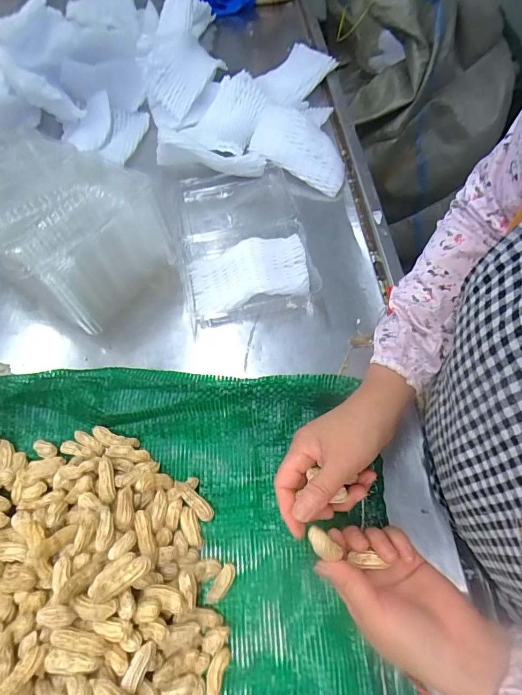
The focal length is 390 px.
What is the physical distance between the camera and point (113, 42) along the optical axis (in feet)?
1.93

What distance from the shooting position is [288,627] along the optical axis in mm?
354

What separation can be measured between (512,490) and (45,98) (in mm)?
717

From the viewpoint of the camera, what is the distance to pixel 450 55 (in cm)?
80.6

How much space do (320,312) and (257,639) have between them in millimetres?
361

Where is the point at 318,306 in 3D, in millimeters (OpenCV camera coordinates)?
(77, -55, 521)

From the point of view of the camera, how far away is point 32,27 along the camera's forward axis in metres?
0.54

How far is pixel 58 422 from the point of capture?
439 mm

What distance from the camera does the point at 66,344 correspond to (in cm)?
49.1

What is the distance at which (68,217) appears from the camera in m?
0.48

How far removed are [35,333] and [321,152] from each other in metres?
0.48

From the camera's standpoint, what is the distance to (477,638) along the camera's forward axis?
0.26m

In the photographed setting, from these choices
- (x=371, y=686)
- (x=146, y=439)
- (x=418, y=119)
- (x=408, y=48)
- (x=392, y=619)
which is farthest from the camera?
(x=418, y=119)

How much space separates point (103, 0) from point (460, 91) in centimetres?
76.3

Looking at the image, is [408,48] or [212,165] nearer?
[212,165]

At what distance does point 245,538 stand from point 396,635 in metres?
0.16

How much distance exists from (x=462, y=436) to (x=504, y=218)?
7.00 inches

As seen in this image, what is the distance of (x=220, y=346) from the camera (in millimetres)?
488

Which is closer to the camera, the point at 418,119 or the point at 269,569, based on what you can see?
the point at 269,569

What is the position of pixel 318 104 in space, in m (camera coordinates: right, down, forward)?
(0.100, -0.426, 0.686)

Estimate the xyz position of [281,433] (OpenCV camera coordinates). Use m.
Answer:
(0.022, 0.092, 0.418)

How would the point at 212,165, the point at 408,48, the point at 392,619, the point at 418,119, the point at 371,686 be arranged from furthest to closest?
the point at 418,119 → the point at 408,48 → the point at 212,165 → the point at 371,686 → the point at 392,619
